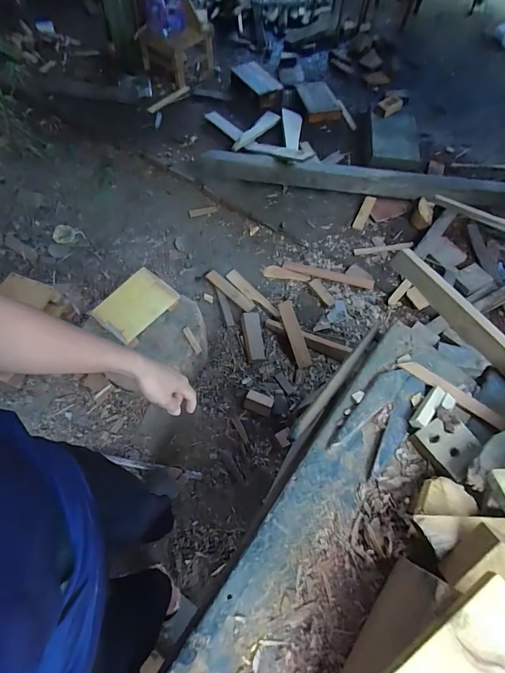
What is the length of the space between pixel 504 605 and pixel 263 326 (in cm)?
117.5

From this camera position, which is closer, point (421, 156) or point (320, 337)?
point (320, 337)

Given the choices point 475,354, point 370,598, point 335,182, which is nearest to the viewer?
point 370,598

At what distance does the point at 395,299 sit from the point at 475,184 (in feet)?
2.320

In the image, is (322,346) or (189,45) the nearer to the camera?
(322,346)

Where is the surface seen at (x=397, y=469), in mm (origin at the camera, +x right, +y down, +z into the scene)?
(263, 241, 652)

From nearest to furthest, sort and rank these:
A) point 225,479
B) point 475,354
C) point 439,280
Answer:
point 439,280
point 225,479
point 475,354

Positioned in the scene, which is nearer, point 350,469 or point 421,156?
point 350,469

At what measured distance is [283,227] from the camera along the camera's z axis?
1.671 m

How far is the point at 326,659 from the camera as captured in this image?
0.528m

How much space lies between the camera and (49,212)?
6.050 feet

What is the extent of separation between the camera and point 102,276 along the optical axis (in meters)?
1.644

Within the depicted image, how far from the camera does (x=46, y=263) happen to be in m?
1.681

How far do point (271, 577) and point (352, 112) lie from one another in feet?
7.706

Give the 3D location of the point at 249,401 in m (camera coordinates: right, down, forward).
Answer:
(-0.012, 0.244, 1.359)

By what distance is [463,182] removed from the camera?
166.1 centimetres

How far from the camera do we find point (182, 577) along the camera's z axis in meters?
1.086

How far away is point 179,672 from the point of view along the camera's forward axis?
20.35 inches

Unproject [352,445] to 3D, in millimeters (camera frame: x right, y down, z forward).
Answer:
(185, 203, 669)

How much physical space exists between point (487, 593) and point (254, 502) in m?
0.849

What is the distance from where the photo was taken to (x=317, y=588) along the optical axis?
0.567m

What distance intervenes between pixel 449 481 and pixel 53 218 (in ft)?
6.754

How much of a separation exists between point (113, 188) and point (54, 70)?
3.159 feet
